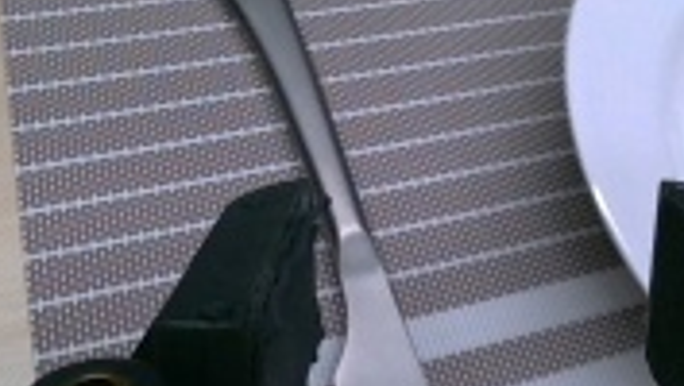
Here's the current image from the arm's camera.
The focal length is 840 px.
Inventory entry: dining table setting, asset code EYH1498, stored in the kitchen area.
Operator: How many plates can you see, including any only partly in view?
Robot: One
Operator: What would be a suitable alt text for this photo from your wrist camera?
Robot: A metal utensil lies on a striped woven placemat beside the edge of a pale plate, with black gripper fingers in the foreground.
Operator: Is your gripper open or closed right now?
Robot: Open
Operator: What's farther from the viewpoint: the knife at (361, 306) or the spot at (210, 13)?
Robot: The spot at (210, 13).
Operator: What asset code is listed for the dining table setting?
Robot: EYH1498
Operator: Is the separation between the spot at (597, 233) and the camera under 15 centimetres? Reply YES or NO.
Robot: NO.
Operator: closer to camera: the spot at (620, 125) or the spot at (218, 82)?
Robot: The spot at (620, 125).
